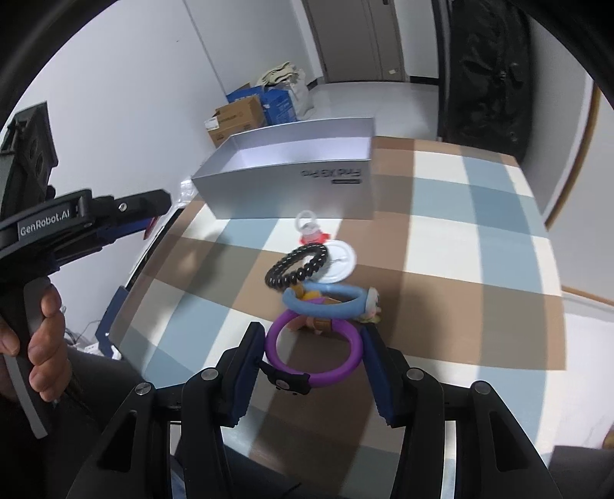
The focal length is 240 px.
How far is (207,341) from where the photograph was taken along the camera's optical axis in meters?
0.172

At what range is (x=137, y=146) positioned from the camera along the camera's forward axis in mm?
692

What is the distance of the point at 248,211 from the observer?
0.775 feet

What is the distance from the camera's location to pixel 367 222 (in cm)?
20.6

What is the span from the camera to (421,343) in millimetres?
136

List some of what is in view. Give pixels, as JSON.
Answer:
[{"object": "purple ring", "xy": [313, 349]}]

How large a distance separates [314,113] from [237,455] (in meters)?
1.802

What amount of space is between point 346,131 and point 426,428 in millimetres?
262

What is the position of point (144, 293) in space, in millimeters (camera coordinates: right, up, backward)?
(-194, -31, -221)

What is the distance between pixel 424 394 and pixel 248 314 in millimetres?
146

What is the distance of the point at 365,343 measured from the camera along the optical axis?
10.3 centimetres

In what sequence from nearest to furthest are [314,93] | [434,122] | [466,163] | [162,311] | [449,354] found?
[449,354]
[162,311]
[466,163]
[434,122]
[314,93]

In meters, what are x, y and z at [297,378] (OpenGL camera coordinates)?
(-0.007, -0.048, -0.095)

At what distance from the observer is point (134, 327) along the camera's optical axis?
196mm

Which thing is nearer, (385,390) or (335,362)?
(385,390)

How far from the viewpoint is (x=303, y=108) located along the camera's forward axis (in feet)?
4.384

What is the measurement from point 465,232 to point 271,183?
17.5 cm

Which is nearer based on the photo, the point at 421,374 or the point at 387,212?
the point at 421,374
